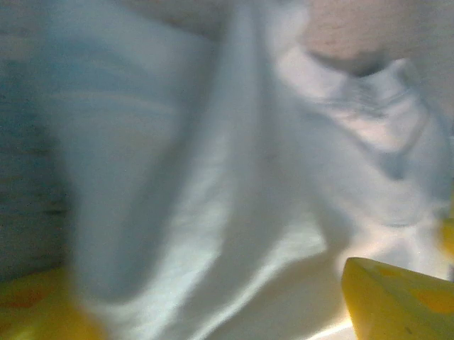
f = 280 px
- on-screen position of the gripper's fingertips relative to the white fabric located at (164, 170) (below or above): below
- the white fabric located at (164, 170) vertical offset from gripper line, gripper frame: 0.030m up
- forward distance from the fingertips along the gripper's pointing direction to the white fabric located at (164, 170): 0.015m
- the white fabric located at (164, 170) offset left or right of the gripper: 0.022m left
